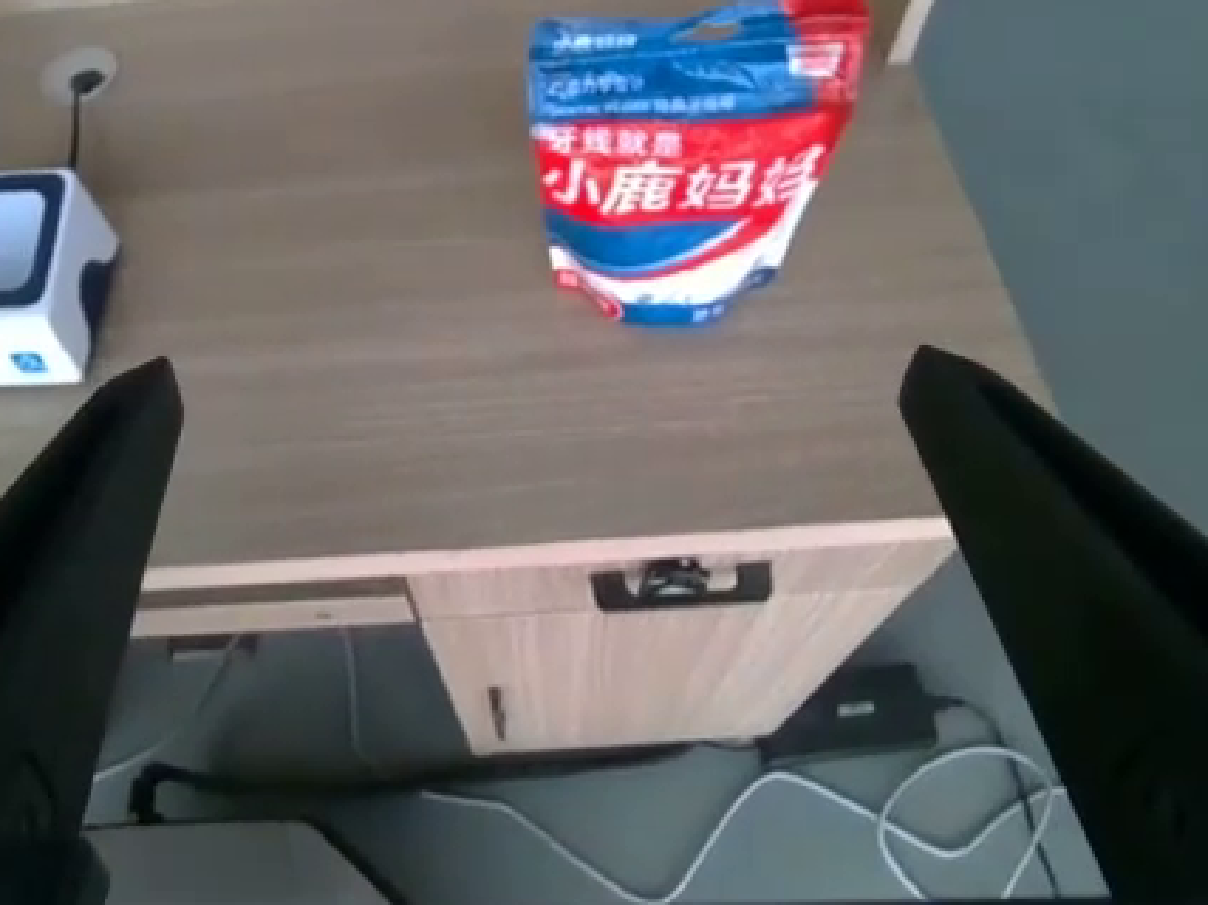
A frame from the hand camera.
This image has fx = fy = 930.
Hey, how wide's the pouch? (in centimetres) Tell me briefly. -> Roughly 14.2 cm.
Find the depth of the pouch. (in centimetres) Tell me briefly. -> Depth: 43.9 cm.
